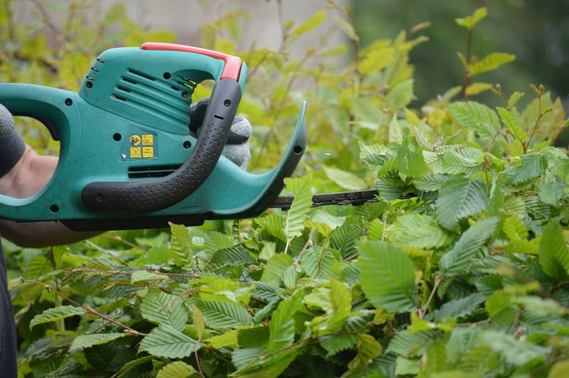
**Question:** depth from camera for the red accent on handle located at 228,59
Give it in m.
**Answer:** 1.023 m.

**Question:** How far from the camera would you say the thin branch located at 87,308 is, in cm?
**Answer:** Roughly 92.3 cm from the viewpoint.

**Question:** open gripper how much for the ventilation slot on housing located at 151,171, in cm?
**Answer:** 1.2 cm

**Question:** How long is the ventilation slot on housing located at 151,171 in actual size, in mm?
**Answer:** My estimate is 55 mm.

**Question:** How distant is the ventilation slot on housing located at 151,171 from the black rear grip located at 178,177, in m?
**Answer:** approx 0.041 m

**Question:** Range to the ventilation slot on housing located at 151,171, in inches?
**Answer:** Close to 40.2 in.

